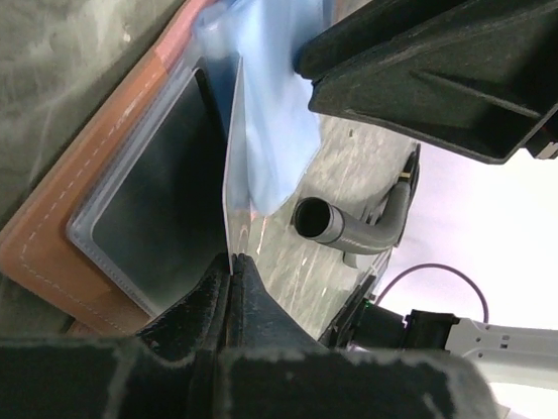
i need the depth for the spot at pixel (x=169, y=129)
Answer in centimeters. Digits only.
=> 11.4
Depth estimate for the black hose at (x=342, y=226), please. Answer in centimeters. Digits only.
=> 26.8
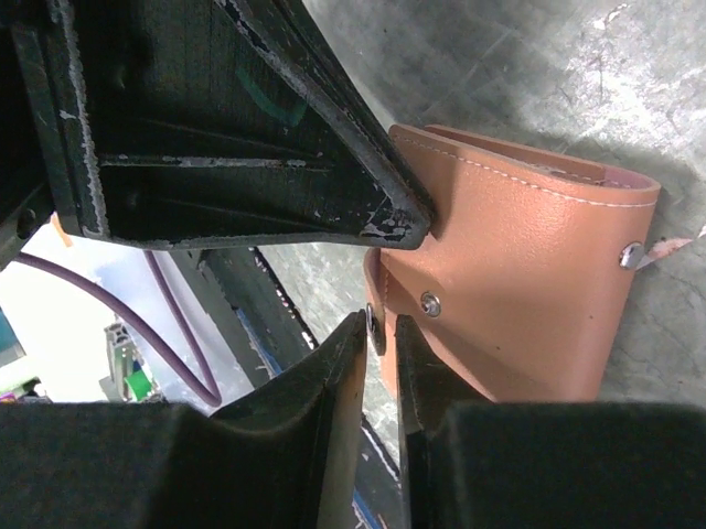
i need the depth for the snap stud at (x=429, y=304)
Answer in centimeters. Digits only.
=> 15.1
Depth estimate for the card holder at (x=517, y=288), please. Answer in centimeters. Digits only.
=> 12.0
